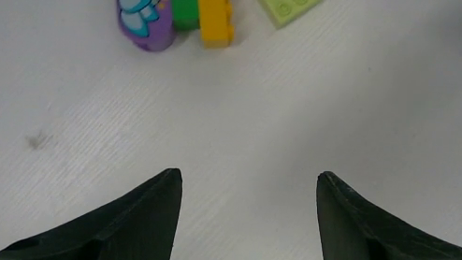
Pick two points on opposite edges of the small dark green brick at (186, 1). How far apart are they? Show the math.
Real size ≈ 1.9 cm
Opposite edges: (171, 3), (198, 1)
Size in pixels = √((198 - 171)² + (3 - 1)²) = 27 px
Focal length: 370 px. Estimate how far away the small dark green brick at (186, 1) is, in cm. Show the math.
Depth = focal length × real size / size in pixels = 370 × 1.9 / 27 = 26.0 cm
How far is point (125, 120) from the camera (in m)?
0.286
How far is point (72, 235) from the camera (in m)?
0.082
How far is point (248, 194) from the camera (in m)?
0.299
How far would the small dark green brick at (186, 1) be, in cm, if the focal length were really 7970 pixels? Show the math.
Depth = focal length × real size / size in pixels = 7970 × 1.9 / 27 = 560.9 cm
